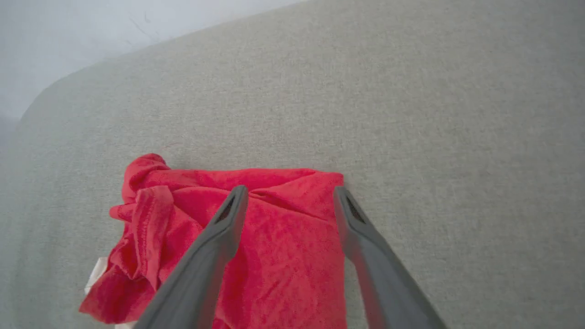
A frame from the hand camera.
How far back from the lens is the point at [189, 192]? Reply in plain English.
Answer: The depth is 17.7 cm.
The point at [198, 86] further away than the point at [410, 139]? True or false?
Answer: True
Let me know the depth of the point at [272, 51]. Reply in plain English.
Answer: It's 29.1 cm away.
